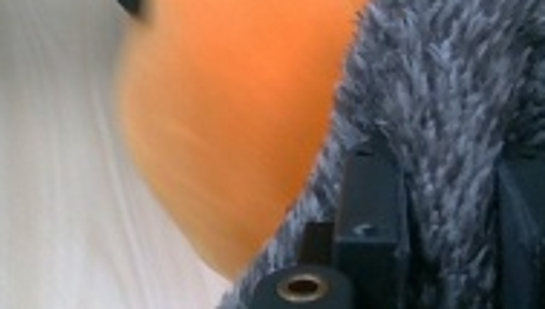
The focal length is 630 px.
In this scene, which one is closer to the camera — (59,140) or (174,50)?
(174,50)

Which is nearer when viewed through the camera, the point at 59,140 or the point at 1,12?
the point at 59,140

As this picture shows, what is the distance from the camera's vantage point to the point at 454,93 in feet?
0.285

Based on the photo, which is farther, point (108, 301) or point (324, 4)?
point (108, 301)

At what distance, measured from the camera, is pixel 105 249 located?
0.853ft

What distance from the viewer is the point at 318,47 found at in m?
0.126

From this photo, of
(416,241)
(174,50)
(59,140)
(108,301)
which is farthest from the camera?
(59,140)

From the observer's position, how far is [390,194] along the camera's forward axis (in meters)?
0.082

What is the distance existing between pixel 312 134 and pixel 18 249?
0.181 meters

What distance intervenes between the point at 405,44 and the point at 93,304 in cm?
18.8

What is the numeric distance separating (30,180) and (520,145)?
24.7cm

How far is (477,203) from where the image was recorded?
0.277 feet

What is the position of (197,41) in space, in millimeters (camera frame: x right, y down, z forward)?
(-15, -24, 138)

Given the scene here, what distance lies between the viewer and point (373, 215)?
0.078m

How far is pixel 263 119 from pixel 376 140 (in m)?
0.042

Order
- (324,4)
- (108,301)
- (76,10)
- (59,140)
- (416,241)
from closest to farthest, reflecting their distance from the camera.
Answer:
(416,241), (324,4), (108,301), (59,140), (76,10)

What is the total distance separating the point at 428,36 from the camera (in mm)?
90

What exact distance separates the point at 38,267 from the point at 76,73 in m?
0.118

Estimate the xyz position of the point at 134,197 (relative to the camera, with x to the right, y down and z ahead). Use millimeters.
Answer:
(-56, 18, 276)

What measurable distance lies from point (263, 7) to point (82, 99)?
0.218m

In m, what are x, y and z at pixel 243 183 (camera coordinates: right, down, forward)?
(-0.006, 0.006, 0.141)

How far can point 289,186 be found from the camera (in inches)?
5.46

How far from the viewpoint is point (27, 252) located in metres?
0.268
